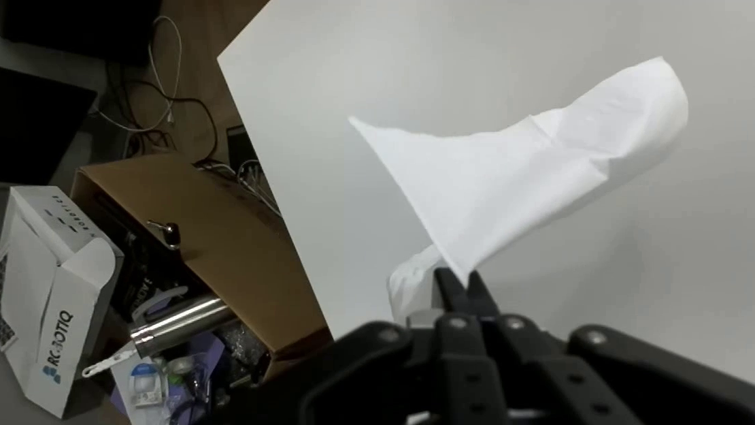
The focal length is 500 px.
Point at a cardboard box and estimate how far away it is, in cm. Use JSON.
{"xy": [49, 276], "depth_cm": 111.9}
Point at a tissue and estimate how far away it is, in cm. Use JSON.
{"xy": [488, 184], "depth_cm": 16.9}
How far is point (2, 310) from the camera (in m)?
1.263
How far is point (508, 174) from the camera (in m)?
0.170
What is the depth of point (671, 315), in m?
0.374
